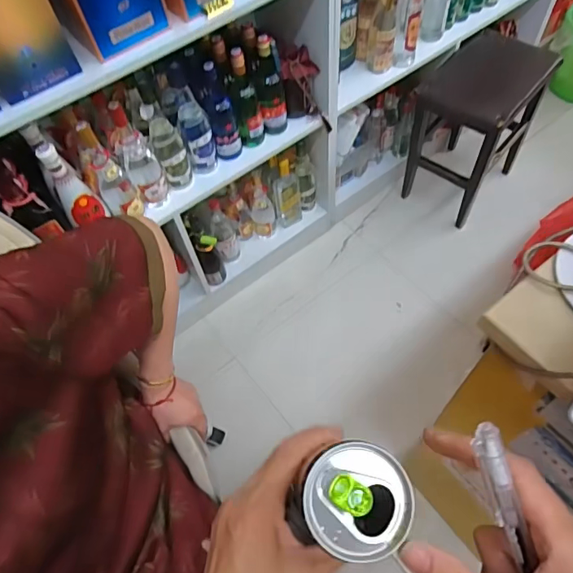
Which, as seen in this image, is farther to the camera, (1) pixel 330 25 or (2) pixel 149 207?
(2) pixel 149 207

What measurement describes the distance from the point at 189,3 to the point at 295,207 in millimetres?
749

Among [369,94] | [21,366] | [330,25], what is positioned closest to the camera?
[21,366]

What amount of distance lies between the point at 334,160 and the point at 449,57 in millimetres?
474

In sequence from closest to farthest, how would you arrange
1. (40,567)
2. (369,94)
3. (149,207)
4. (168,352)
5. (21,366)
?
(21,366), (40,567), (168,352), (149,207), (369,94)

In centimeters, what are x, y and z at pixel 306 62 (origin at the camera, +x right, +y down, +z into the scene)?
(4.8, -53.7, 112.8)

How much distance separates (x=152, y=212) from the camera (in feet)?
3.679

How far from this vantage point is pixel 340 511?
232mm

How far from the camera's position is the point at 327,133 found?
50.18 inches

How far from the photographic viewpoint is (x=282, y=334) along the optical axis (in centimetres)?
156.1

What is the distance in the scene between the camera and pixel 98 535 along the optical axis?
0.580 meters

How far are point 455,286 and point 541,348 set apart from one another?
1.079 metres

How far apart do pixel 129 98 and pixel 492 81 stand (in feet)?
3.608

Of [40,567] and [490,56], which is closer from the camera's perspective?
[40,567]

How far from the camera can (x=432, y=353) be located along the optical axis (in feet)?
5.015

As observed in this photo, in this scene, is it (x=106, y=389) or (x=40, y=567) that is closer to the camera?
(x=40, y=567)

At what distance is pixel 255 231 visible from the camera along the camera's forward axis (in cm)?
147.9

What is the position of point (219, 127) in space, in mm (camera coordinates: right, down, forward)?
(-156, -370, 1096)

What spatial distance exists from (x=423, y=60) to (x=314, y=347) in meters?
0.944

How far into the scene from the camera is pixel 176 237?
3.839ft

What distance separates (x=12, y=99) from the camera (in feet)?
2.467

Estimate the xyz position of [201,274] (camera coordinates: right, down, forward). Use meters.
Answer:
(-0.243, -0.034, 1.344)

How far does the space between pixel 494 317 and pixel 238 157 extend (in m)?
0.855
